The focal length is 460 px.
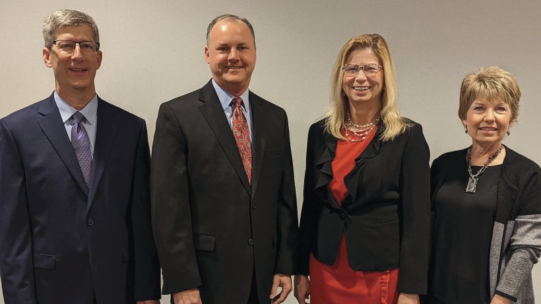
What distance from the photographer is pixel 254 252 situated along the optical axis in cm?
188

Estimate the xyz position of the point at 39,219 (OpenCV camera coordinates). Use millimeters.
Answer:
(-899, 262, 1778)

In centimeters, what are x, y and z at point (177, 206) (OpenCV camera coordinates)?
(-36, 21, 178)

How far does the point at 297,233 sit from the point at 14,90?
1670mm

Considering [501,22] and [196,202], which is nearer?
[196,202]

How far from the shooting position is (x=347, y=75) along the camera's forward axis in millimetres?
2025

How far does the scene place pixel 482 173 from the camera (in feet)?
6.57

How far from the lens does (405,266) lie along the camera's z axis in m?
1.91

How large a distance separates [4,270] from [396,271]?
158cm

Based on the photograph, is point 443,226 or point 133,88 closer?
point 443,226

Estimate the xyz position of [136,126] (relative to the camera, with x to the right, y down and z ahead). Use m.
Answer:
(-0.59, -0.11, 1.99)

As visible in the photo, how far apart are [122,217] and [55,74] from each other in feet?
2.11

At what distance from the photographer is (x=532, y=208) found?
1.87 metres

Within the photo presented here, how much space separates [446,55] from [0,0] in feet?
7.99

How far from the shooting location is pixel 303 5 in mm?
2584

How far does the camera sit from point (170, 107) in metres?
1.84

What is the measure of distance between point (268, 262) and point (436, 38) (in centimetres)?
164

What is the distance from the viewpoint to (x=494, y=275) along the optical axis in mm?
1900

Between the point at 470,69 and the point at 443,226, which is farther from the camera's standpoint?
the point at 470,69

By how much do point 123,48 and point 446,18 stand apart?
5.99 ft

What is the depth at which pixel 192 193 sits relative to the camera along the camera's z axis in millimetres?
1851
